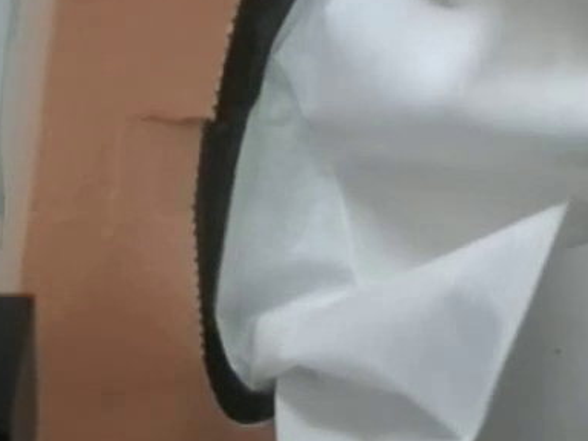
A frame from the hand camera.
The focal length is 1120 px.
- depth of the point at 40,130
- 227 millimetres
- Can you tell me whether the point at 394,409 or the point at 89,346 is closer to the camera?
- the point at 394,409
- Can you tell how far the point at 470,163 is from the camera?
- 192 millimetres
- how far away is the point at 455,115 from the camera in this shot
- 187 millimetres
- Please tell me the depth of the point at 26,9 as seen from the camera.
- 276 millimetres
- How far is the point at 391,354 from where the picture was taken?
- 190 millimetres
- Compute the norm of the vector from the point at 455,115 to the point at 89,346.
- 105 millimetres
